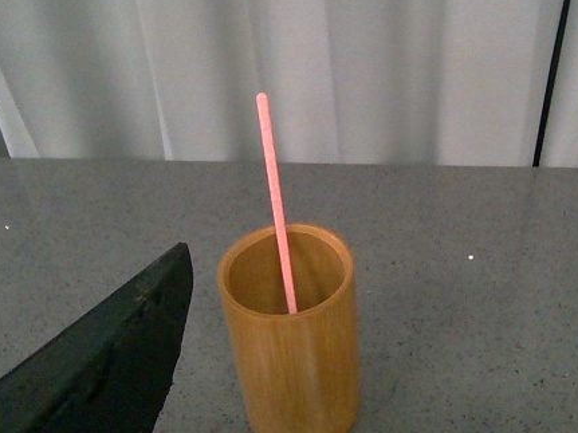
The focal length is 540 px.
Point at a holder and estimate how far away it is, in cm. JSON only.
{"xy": [291, 338], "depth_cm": 29.1}
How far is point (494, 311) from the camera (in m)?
0.454
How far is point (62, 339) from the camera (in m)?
0.073
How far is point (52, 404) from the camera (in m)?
0.062
